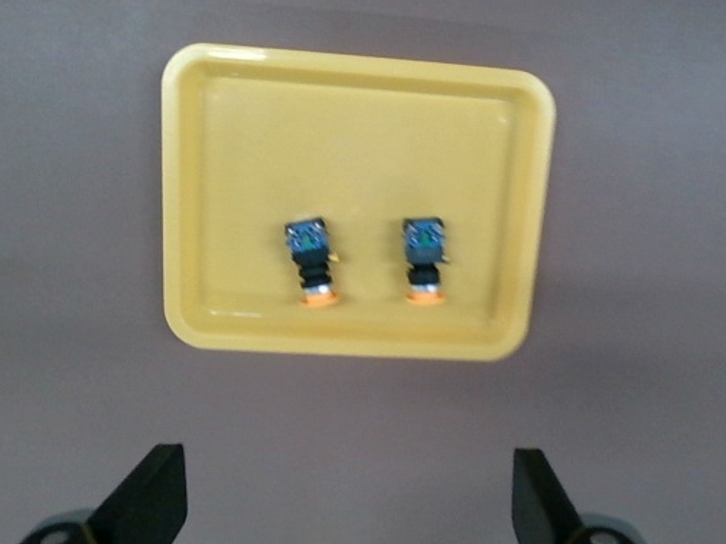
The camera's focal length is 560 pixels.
Relative to the camera, the yellow tray located at x=360, y=107 sits at a depth of 0.495 m.
From the spot at pixel x=403, y=140 to the yellow tray located at x=360, y=107 it is 0.048 m.
The camera sees the spot at pixel x=15, y=406 at a depth of 0.554 m.
